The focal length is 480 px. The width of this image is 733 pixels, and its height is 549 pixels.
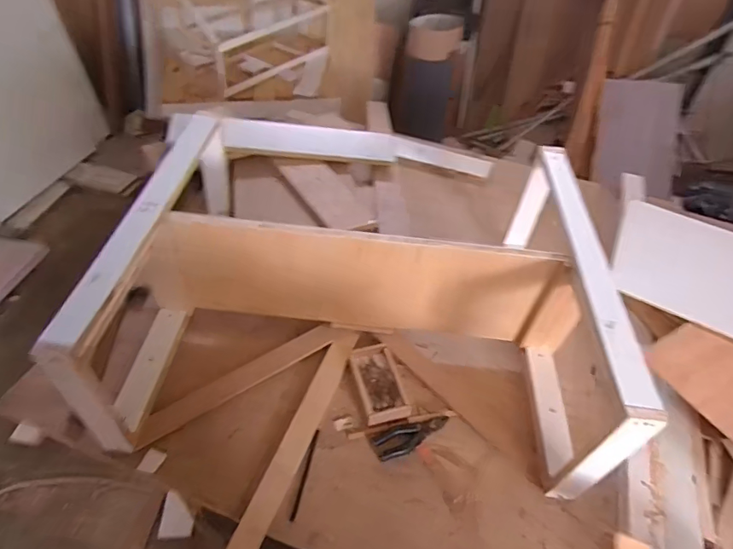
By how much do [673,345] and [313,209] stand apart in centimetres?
78.8

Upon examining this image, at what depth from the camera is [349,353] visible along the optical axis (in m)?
0.92

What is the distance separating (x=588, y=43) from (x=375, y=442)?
2.50 metres

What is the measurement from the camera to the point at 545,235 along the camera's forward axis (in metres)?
1.06

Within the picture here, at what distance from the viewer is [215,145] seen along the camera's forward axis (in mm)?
983

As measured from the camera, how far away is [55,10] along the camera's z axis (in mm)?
2142

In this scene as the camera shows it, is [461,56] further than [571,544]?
Yes

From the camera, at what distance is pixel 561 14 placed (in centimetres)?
248.0

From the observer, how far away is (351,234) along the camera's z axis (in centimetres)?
79.8

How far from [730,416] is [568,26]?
2304 millimetres

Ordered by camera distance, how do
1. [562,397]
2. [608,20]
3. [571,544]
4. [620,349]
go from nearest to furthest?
[620,349]
[571,544]
[562,397]
[608,20]

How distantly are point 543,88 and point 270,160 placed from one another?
197.8cm

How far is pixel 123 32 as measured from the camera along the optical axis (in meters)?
2.29

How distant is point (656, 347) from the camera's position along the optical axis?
945 mm

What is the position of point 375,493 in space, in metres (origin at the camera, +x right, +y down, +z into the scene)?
(0.014, 0.355, 0.774)

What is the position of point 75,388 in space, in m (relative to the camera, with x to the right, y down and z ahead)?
(-0.558, 0.219, 0.901)

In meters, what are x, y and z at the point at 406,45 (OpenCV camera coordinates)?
(0.195, -1.118, 2.337)

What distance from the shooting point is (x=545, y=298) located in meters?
0.86

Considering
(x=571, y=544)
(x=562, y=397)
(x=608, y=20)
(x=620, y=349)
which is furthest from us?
(x=608, y=20)

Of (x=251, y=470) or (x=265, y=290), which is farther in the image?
(x=265, y=290)

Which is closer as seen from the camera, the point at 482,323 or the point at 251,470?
the point at 251,470

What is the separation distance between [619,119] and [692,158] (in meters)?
0.40

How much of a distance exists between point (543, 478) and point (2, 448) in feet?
4.78
